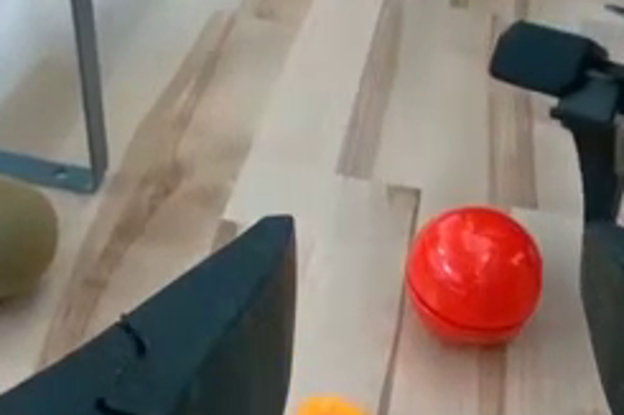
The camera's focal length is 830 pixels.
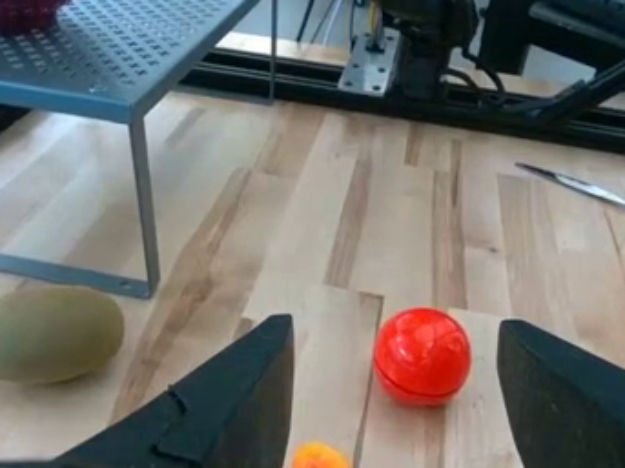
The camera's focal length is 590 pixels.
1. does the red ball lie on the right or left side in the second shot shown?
right
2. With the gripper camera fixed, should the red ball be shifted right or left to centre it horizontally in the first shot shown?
left
